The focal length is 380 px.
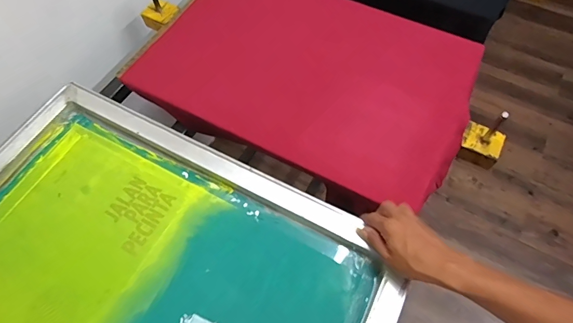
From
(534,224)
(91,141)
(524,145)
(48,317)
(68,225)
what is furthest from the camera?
(524,145)

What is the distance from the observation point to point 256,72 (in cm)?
73.4

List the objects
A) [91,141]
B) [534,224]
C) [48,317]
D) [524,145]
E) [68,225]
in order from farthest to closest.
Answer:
[524,145] > [534,224] > [91,141] > [68,225] > [48,317]

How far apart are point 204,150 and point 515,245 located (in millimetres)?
1309

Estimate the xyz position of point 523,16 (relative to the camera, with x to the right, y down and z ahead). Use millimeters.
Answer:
(1248, -764, 1964)

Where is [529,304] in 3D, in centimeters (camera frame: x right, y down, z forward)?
(25.4, 14.9, 40.6)

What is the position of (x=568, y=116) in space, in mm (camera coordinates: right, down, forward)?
(1245, -201, 1670)

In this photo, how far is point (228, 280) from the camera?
1.822ft

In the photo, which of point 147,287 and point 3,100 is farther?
point 3,100

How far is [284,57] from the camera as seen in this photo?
0.740 meters

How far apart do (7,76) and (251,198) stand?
0.507m

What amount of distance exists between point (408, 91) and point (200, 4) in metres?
0.493

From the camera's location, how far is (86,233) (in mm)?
596

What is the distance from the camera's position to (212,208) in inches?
23.74

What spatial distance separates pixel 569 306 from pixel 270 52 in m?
0.606

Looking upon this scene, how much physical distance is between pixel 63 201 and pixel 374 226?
489mm

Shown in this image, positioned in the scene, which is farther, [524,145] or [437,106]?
[524,145]

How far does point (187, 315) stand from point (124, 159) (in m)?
0.280

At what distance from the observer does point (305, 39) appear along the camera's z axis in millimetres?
748

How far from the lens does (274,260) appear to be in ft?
1.853

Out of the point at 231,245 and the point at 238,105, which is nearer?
the point at 231,245

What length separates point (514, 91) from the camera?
1.724 metres

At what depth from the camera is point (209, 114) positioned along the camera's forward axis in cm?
68.9
